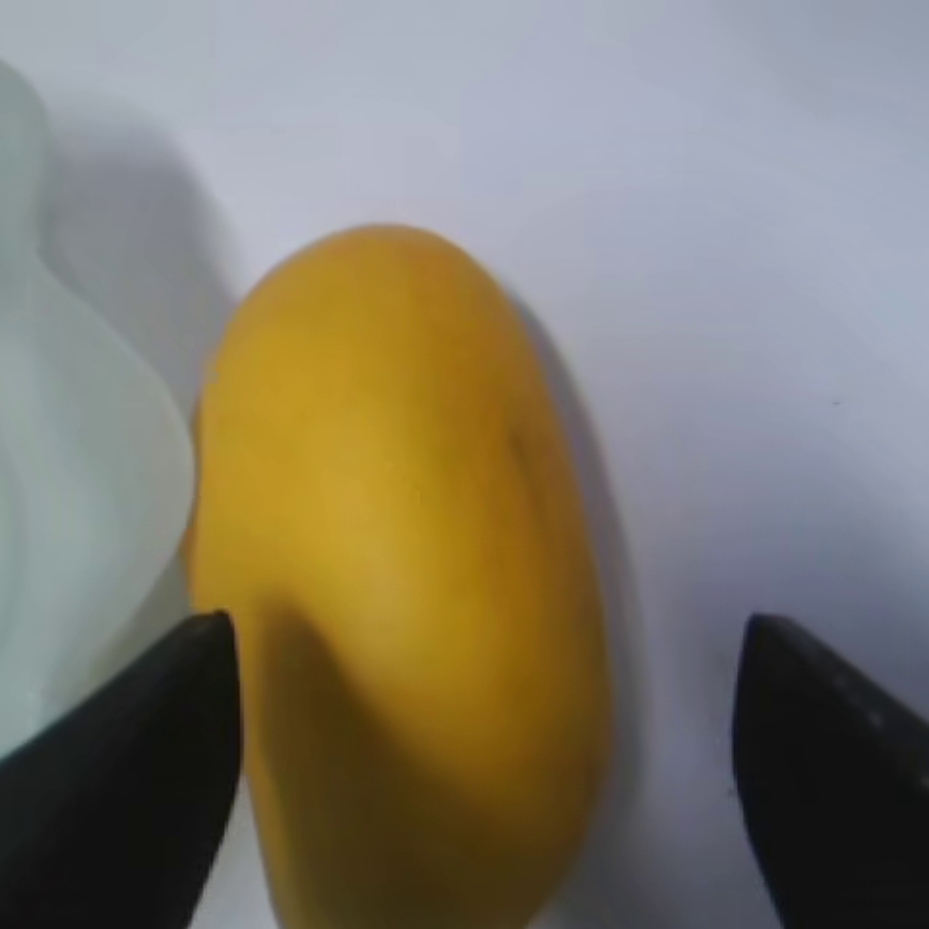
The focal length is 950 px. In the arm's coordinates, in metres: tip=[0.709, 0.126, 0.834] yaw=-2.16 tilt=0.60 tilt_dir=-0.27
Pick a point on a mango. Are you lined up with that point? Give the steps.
Mango: pixel (405, 583)
Spot straight below the gripper: (488, 678)
Error right in the picture ≈ -0.011 m
Error up in the picture ≈ 0.013 m
Picture right, in the arm's axes = (cos(yaw), sin(yaw)) = (cos(-2.16), sin(-2.16)) = (-0.556, -0.831)
Picture up, in the arm's axes = (-sin(yaw), cos(yaw)) = (0.831, -0.556)
Move = error right × picture right + error up × picture up = -0.011 × (-0.556, -0.831) + 0.013 × (0.831, -0.556) = (0.017, 0.002) m
New position = tip + move = (0.709, 0.126) + (0.017, 0.002) = (0.726, 0.128) m
Length of the move = √(0.017² + 0.002²) = 0.017 m
Lined up (within 0.02 m)? 0.017 < 0.02, so yes
